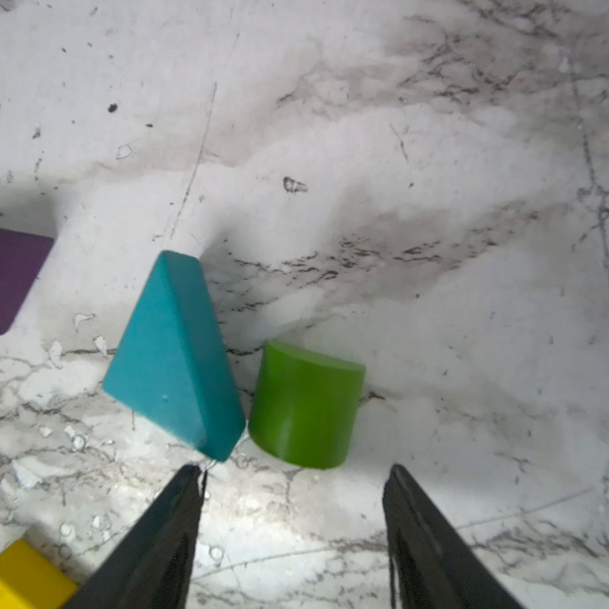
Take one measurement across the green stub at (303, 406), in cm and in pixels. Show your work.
Real size: about 3.3 cm
Edge pixels: (255, 395), (355, 418)
Size in the image = sqrt((355 - 255)^2 + (418 - 395)^2) = 103 px
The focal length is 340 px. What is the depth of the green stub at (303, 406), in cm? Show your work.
Distance from the camera = focal length * real size / size in the image = 340 * 3.3 / 103 = 10.9 cm
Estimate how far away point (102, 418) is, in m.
0.129
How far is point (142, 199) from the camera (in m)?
0.125
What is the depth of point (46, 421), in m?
0.131
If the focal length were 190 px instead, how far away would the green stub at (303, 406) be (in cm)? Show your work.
Distance from the camera = focal length * real size / size in the image = 190 * 3.3 / 103 = 6.1 cm
